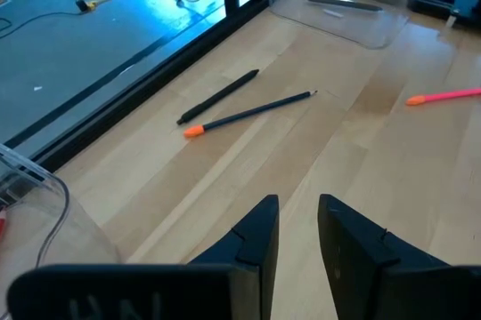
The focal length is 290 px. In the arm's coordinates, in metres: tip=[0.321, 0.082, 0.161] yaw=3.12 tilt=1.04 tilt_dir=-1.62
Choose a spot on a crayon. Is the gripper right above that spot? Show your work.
Crayon: at (463, 93)
Spot straight below the gripper: (275, 313)
Error right in the picture ≈ 0.264 m
Error up in the picture ≈ 0.272 m
Picture right, in the arm's axes = (cos(yaw), sin(yaw)) = (cos(3.12), sin(3.12)) = (-1.000, 0.022)
Picture up, in the arm's axes = (-sin(yaw), cos(yaw)) = (-0.022, -1.000)
Move = error right * picture right + error up * picture up = 0.264 * (-1.000, 0.022) + 0.272 * (-0.022, -1.000) = (-0.270, -0.266) m
Target = tip + move = (0.321, 0.082) + (-0.270, -0.266) = (0.051, -0.184) m
Length of the move = sqrt((-0.270)^2 + (-0.266)^2) = 0.379 m
Lined up (within 0.02 m)? 0.379 >= 0.02, so no
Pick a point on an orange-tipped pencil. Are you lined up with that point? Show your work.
Orange-tipped pencil: at (251, 113)
Spot straight below the gripper: (275, 313)
Error right in the picture ≈ -0.029 m
Error up in the picture ≈ 0.233 m
Picture right, in the arm's axes = (cos(yaw), sin(yaw)) = (cos(3.12), sin(3.12)) = (-1.000, 0.022)
Picture up, in the arm's axes = (-sin(yaw), cos(yaw)) = (-0.022, -1.000)
Move = error right * picture right + error up * picture up = -0.029 * (-1.000, 0.022) + 0.233 * (-0.022, -1.000) = (0.024, -0.234) m
Target = tip + move = (0.321, 0.082) + (0.024, -0.234) = (0.345, -0.152) m
Length of the move = sqrt(0.024^2 + (-0.234)^2) = 0.235 m
Lined up (within 0.02 m)? 0.235 >= 0.02, so no
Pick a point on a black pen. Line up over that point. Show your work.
Black pen: at (216, 96)
Spot straight below the gripper: (275, 313)
Error right in the picture ≈ -0.077 m
Error up in the picture ≈ 0.262 m
Picture right, in the arm's axes = (cos(yaw), sin(yaw)) = (cos(3.12), sin(3.12)) = (-1.000, 0.022)
Picture up, in the arm's axes = (-sin(yaw), cos(yaw)) = (-0.022, -1.000)
Move = error right * picture right + error up * picture up = -0.077 * (-1.000, 0.022) + 0.262 * (-0.022, -1.000) = (0.071, -0.264) m
Target = tip + move = (0.321, 0.082) + (0.071, -0.264) = (0.392, -0.182) m
Length of the move = sqrt(0.071^2 + (-0.264)^2) = 0.273 m
Lined up to begin with (within 0.02 m)? 0.273 >= 0.02, so no
